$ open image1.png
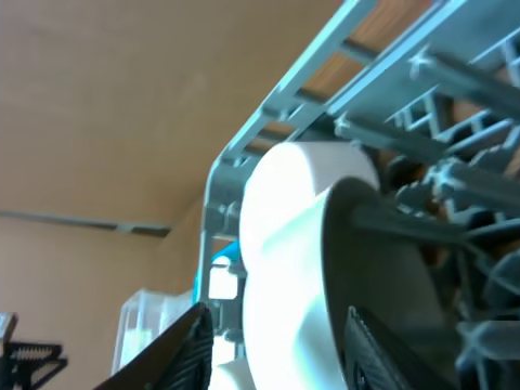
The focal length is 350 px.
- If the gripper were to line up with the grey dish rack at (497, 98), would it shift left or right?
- Right.
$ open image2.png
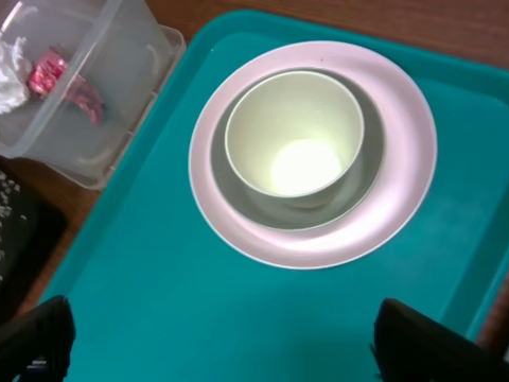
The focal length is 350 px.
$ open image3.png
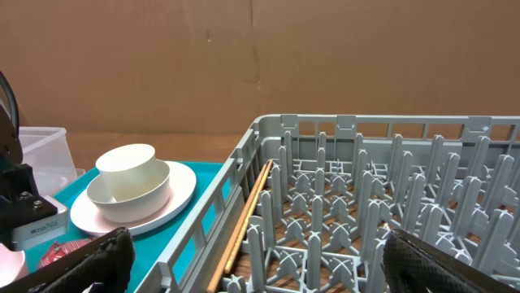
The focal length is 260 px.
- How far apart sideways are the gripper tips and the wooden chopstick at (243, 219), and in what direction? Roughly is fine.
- 0.02 meters to the left.
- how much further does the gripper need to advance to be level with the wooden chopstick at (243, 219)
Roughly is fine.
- About 0.20 meters.
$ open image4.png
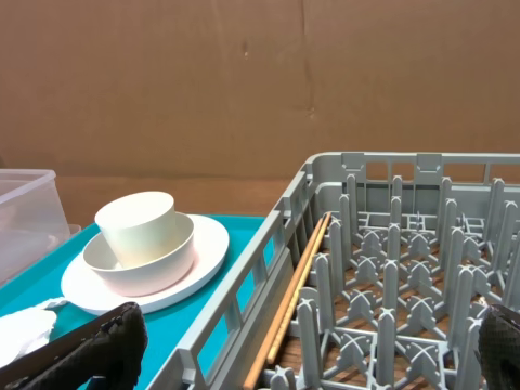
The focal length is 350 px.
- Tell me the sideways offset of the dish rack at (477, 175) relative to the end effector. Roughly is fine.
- 0.21 meters to the right.
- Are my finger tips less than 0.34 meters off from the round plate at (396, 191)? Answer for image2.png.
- Yes.
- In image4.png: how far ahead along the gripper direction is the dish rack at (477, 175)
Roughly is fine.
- About 0.35 meters.
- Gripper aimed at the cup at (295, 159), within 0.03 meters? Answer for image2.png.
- No.
